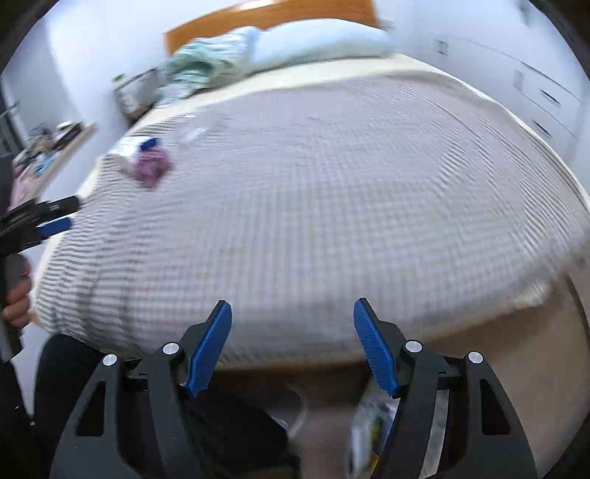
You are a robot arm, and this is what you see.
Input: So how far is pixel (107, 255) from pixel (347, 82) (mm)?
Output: 816
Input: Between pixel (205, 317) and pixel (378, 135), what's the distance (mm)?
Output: 402
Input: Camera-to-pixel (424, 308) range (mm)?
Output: 191
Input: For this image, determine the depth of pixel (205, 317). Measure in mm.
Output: 210
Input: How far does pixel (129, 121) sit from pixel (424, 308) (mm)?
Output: 2206
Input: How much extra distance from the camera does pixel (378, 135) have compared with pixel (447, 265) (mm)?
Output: 164
